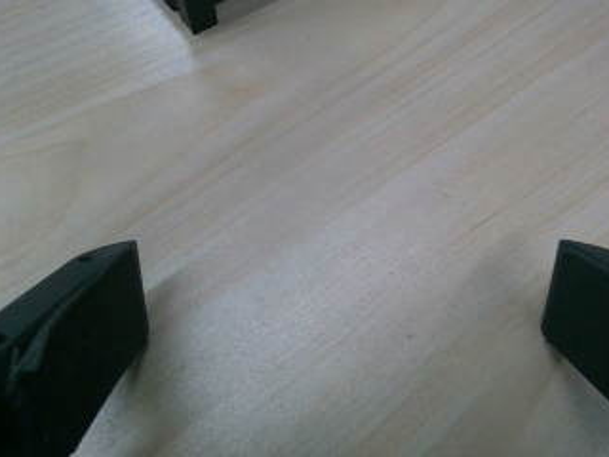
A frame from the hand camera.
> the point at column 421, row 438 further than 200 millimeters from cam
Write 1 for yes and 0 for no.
0
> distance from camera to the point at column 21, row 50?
141 millimeters
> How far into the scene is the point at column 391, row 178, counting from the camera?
119 millimeters
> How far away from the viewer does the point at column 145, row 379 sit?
95 millimeters
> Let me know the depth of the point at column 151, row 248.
109 millimeters
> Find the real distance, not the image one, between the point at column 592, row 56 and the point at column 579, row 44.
6 millimeters
